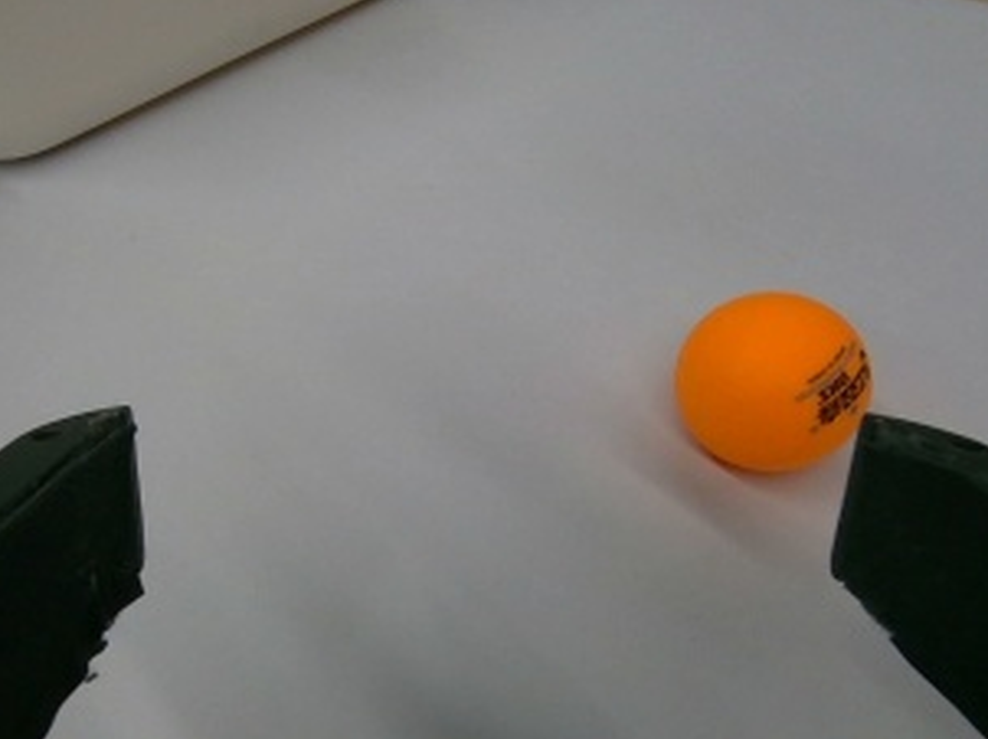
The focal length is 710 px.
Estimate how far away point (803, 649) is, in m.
0.14
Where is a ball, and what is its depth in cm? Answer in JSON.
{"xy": [773, 380], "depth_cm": 14.5}
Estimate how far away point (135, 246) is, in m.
0.24
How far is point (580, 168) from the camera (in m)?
0.25
